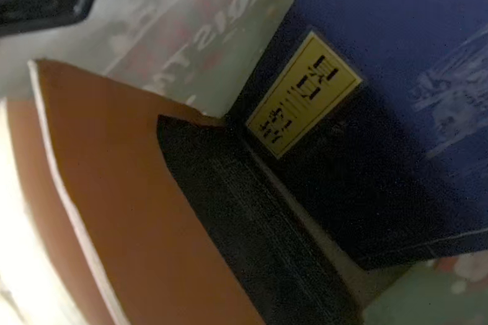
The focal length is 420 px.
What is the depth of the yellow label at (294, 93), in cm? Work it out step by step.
True size ~ 3.0 cm
Edges: (278, 77), (320, 120)
Apparent size = sqrt((320 - 278)**2 + (120 - 77)**2) = 60 px
Depth = focal length * true size / apparent size = 420 * 3.0 / 60 = 21.0 cm
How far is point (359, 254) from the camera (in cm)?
25.6
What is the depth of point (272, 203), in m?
0.235
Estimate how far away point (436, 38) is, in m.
0.146
